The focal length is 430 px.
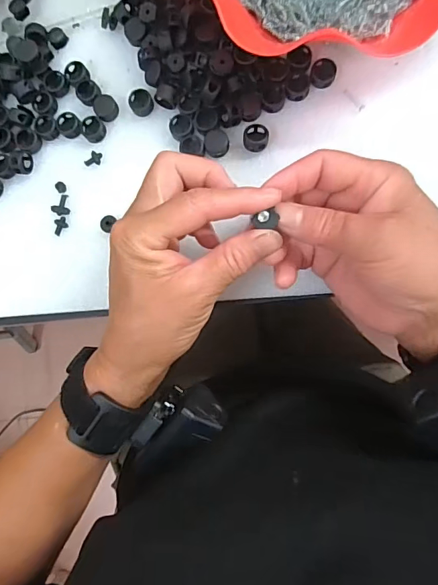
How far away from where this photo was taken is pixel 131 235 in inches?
8.48

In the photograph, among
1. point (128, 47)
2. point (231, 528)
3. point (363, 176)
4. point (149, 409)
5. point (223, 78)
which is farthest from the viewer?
point (128, 47)

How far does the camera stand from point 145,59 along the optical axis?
308 mm

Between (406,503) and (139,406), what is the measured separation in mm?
146

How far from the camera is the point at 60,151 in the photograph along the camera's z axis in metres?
0.321

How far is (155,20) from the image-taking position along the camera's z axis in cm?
30.5

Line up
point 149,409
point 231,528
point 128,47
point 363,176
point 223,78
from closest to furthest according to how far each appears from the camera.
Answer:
1. point 231,528
2. point 363,176
3. point 149,409
4. point 223,78
5. point 128,47

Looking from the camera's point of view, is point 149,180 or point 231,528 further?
point 149,180

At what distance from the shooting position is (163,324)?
22.0 cm

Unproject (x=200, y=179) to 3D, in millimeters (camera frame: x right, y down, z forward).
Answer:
(-10, -64, 244)

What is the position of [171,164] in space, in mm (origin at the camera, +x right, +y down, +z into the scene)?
(-27, -71, 240)

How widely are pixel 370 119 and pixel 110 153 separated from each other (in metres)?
0.185

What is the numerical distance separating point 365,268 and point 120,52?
248 millimetres

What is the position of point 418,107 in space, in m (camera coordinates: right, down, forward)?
(0.133, -0.123, 0.291)

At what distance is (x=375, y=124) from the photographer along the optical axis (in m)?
0.293

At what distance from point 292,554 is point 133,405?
0.111 metres

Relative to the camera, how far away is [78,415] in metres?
0.245

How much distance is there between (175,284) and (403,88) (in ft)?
0.694

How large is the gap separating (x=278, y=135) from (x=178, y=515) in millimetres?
243

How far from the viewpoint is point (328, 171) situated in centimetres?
23.8

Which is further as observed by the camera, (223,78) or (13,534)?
(223,78)

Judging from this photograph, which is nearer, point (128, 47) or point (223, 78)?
point (223, 78)

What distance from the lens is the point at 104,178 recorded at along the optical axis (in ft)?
1.038
